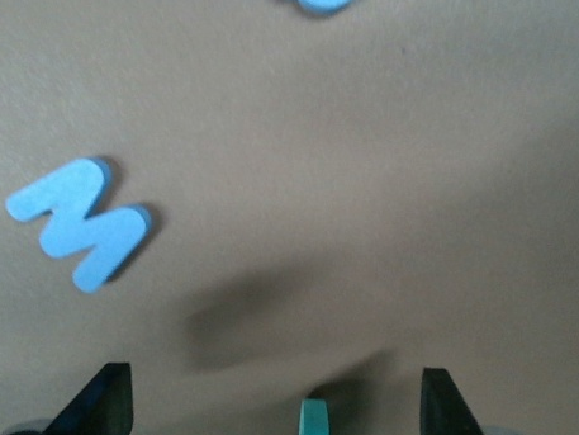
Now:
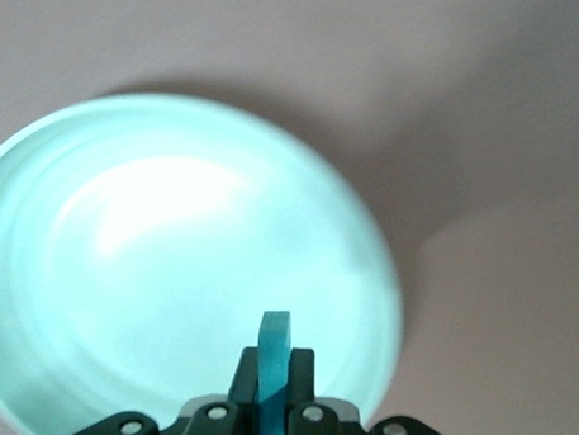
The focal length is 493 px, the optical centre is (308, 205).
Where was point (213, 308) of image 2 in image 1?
out of view
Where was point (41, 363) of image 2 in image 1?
out of view
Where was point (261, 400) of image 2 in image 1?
on the gripper
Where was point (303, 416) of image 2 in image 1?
on the gripper
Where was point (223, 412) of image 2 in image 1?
on the gripper
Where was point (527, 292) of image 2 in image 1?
out of view
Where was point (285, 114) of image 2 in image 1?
out of view
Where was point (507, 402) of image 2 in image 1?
out of view
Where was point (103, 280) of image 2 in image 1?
out of view
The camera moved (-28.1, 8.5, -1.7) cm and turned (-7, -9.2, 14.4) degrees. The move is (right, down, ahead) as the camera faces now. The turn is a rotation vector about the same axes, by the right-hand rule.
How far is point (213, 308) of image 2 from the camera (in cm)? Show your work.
Match in image 1: out of view, so can't triangulate
Depth by eye ≈ 23.9 cm
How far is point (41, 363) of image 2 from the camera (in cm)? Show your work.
Match in image 1: out of view, so can't triangulate
Depth by eye ≈ 24.8 cm
